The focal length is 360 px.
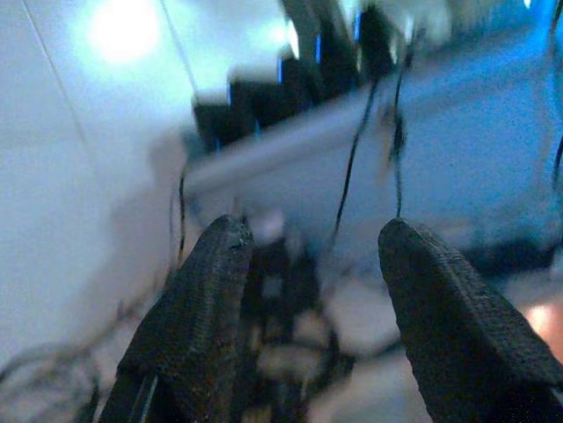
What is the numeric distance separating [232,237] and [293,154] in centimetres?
42.2

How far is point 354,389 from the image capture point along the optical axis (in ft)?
0.94

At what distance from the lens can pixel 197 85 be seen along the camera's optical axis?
0.71 meters

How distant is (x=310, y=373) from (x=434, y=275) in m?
0.25

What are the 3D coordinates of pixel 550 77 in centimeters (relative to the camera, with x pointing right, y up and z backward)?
(25.4, 13.2, -33.1)

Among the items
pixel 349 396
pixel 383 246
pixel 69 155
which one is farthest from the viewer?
pixel 69 155

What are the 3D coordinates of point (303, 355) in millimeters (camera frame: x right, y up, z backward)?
(19, -129, -330)

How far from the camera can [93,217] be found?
1.658ft

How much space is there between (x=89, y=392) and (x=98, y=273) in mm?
149

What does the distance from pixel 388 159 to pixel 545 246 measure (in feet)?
0.61

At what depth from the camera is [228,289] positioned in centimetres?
7.7

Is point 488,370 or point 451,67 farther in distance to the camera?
point 451,67

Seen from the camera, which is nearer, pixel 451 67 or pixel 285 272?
pixel 451 67

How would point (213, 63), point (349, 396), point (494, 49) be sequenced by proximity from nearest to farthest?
point (349, 396), point (494, 49), point (213, 63)

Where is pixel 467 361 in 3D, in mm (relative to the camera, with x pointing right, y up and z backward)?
(33, -26, -63)

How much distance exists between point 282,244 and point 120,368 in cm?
38.9

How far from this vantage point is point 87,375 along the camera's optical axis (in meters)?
0.43

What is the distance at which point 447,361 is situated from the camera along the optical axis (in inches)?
2.68

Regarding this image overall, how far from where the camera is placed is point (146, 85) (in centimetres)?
62.6

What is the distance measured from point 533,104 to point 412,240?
356mm

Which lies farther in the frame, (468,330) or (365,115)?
(365,115)

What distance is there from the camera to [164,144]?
0.61 metres

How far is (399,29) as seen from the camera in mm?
425
